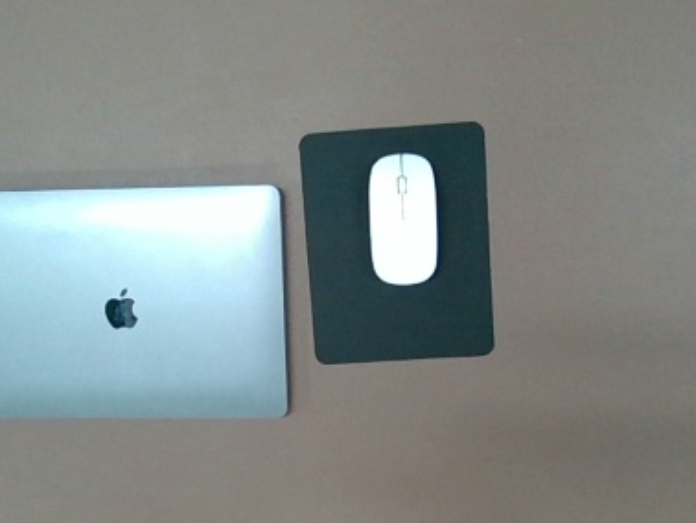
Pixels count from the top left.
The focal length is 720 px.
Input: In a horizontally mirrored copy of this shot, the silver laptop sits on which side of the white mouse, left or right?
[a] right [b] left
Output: a
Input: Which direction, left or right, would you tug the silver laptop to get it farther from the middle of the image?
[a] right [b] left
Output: b
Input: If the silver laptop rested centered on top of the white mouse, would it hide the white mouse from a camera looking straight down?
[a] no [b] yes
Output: b
